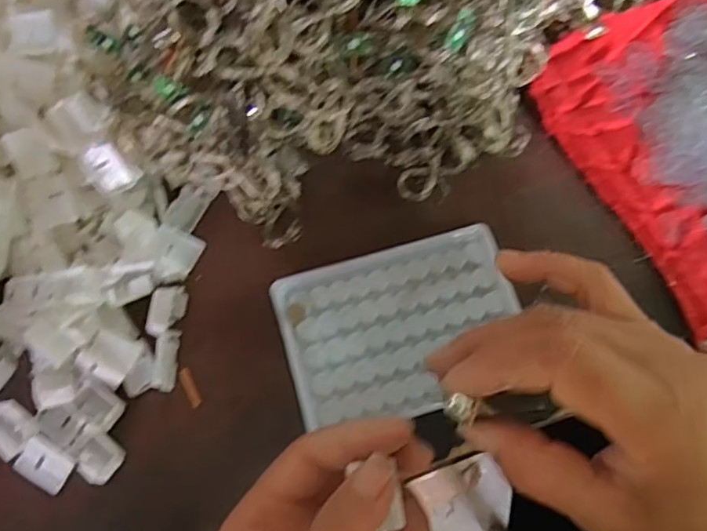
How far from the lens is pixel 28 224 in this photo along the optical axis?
0.338 meters

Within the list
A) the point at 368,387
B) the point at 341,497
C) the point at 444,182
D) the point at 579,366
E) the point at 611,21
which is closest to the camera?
the point at 579,366

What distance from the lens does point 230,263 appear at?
36.0 cm

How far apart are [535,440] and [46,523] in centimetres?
25.5

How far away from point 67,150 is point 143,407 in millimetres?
145

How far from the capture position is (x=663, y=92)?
0.388 m

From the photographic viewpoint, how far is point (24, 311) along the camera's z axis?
33.0cm

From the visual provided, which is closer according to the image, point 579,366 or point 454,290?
point 579,366

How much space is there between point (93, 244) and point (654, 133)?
1.134ft

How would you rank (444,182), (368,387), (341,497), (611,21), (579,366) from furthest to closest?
(611,21), (444,182), (368,387), (341,497), (579,366)

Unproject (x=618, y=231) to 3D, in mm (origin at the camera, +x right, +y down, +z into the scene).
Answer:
(159, -20, 365)

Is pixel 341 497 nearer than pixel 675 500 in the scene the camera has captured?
No

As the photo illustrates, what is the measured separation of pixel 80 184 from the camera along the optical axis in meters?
0.339

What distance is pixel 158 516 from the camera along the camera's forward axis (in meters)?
0.321

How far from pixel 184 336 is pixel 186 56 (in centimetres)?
15.3

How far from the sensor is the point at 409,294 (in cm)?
34.7

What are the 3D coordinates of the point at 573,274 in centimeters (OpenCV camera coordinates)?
(8.8, 0.3, 24.4)

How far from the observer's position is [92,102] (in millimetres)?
321

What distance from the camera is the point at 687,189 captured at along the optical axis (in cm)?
36.7

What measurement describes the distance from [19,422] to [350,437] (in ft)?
0.653

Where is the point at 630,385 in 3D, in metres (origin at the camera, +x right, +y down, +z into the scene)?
(0.084, 0.036, 0.184)

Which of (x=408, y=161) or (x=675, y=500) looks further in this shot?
(x=408, y=161)

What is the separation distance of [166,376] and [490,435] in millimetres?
195
